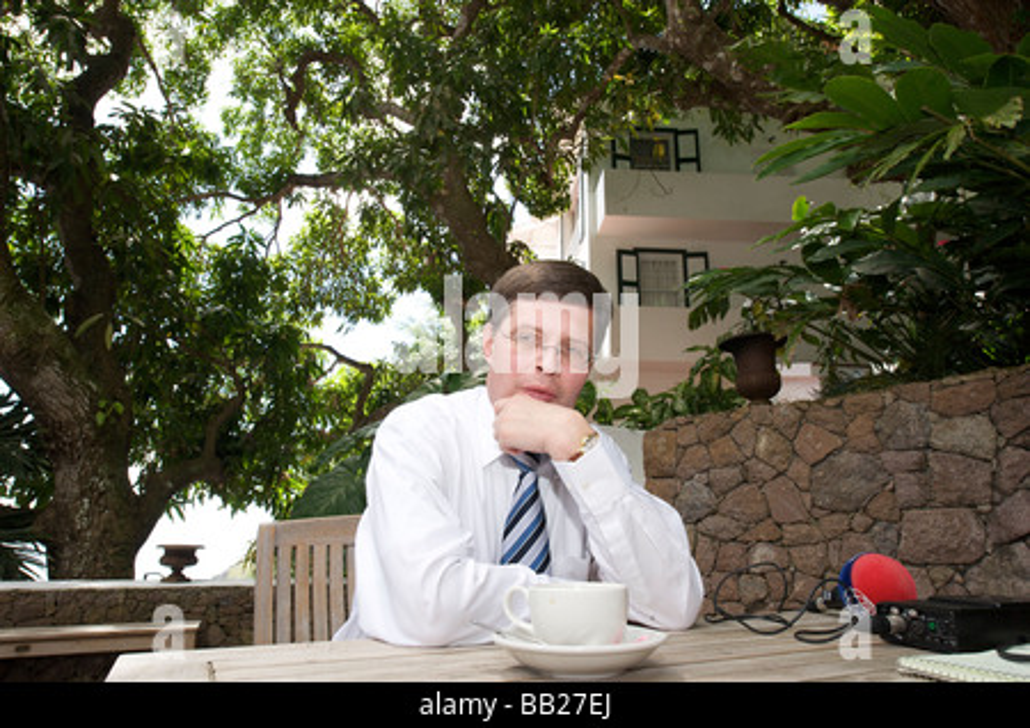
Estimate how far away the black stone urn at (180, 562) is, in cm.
530.5
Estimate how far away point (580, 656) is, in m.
0.791
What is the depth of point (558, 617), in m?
0.814
